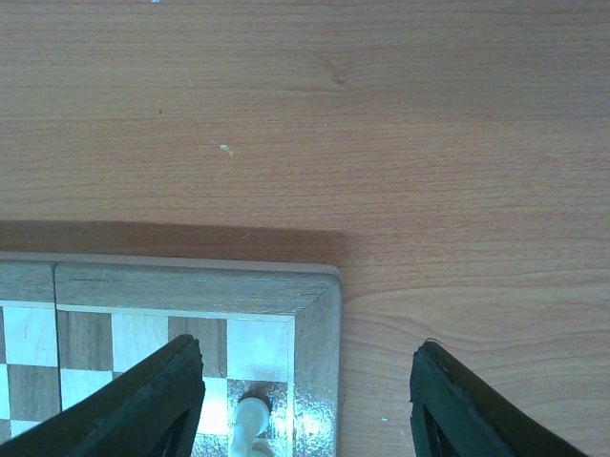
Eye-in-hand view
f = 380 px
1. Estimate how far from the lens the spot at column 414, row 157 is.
~19.0 cm
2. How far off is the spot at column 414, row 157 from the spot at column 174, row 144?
~12.6 cm
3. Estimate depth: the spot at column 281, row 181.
~19.7 cm
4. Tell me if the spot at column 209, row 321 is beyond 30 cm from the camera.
no
